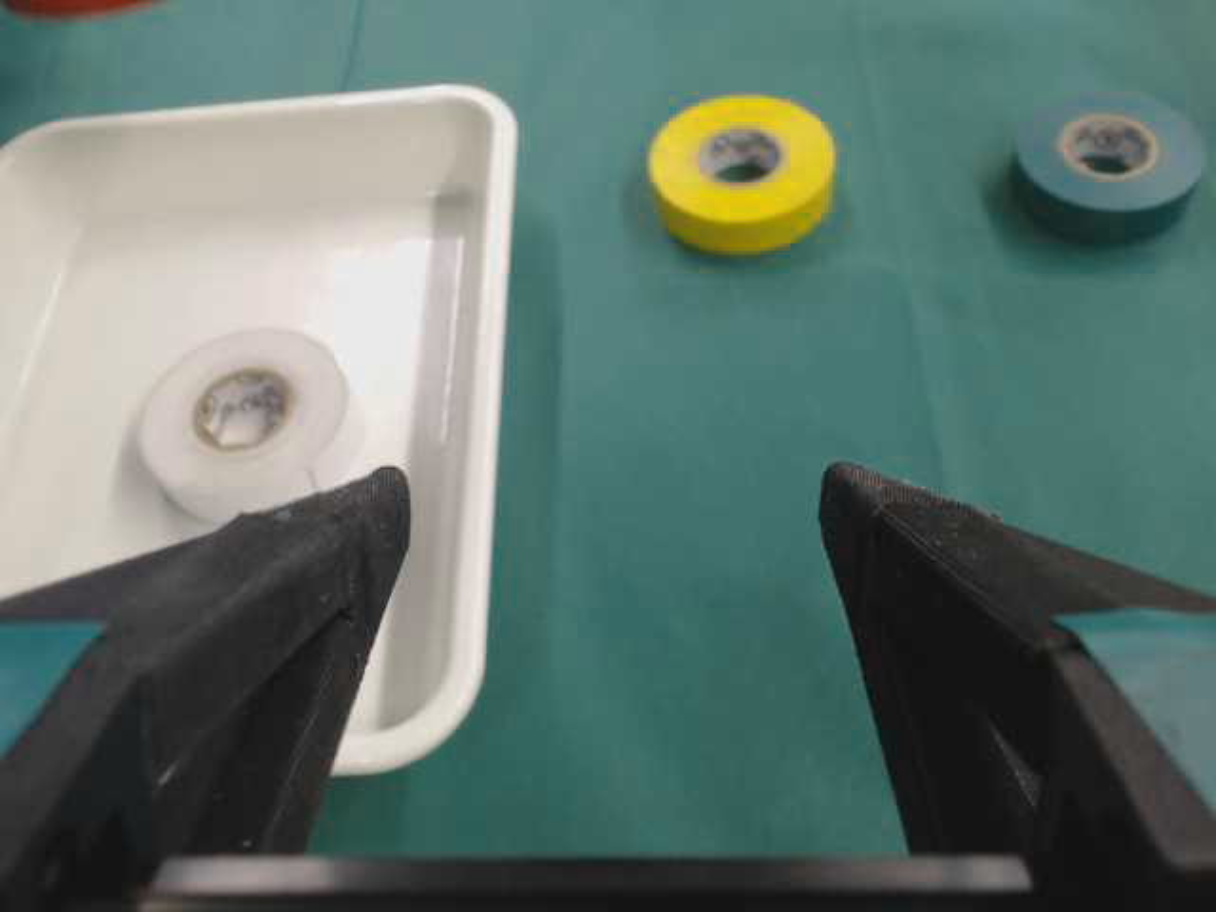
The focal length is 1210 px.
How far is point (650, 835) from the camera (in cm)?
35.7
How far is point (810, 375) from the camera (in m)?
0.453
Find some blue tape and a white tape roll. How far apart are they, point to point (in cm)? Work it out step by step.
Blue tape: pixel (1108, 166), depth ≈ 49.8 cm
White tape roll: pixel (251, 426), depth ≈ 44.5 cm
Offset in the image plane ≈ 35.5 cm
Depth offset = 49.8 − 44.5 = 5.3 cm
Straight-line distance = √(offset in the image plane² + depth offset²) = √(35.5² + 5.3²) = 35.9 cm
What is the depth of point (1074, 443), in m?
0.423
